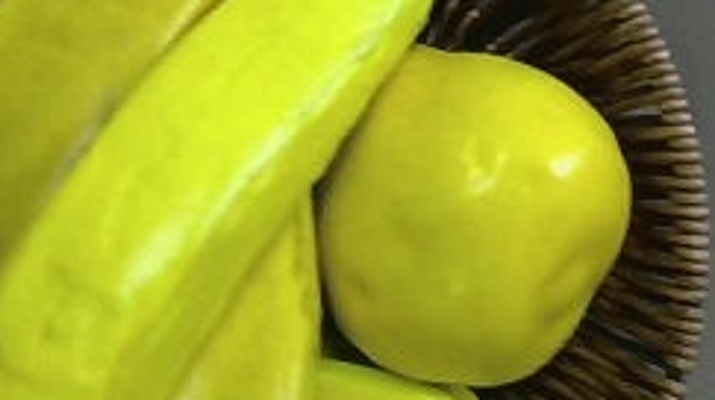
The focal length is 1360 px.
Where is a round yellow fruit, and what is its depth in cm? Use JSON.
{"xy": [475, 195], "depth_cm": 29.4}
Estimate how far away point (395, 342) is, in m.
0.30
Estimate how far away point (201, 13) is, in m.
0.29
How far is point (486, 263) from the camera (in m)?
0.29
